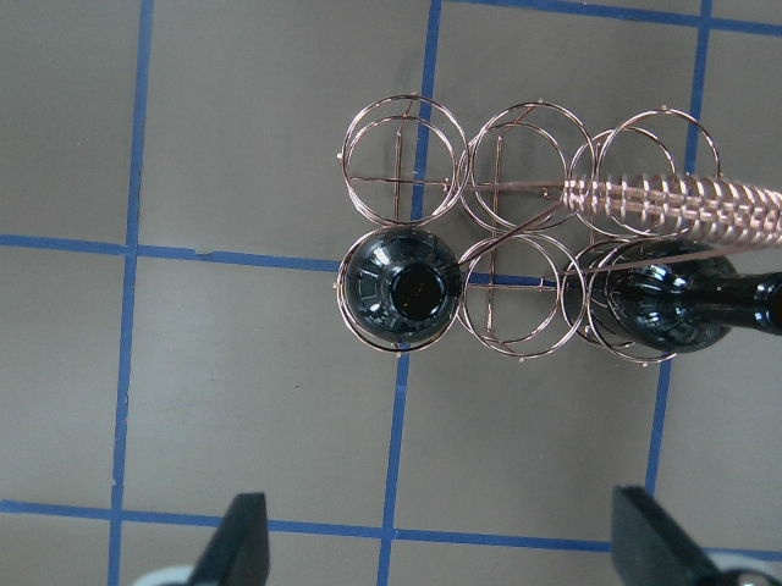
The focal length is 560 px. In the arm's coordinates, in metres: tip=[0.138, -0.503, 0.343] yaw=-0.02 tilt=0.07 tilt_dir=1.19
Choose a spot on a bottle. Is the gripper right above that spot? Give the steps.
Bottle: at (677, 308)
Where the gripper would land: (398, 349)
Gap right in the image ≈ 0.156 m
Gap up in the image ≈ 0.043 m
Image right, in the arm's axes = (cos(yaw), sin(yaw)) = (cos(-0.02), sin(-0.02)) = (1.000, -0.020)
Image up, in the arm's axes = (-sin(yaw), cos(yaw)) = (0.020, 1.000)
Move = gap right * image right + gap up * image up = 0.156 * (1.000, -0.020) + 0.043 * (0.020, 1.000) = (0.157, 0.040) m
Goal = tip + move = (0.138, -0.503) + (0.157, 0.040) = (0.295, -0.463) m
Length of the move = sqrt(0.157^2 + 0.040^2) = 0.162 m
Lined up (within 0.02 m)? 0.162 >= 0.02, so no
